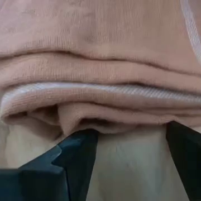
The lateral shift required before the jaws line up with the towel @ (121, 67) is 0.8 centimetres to the left.
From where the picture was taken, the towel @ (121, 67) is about 9.3 centimetres away.
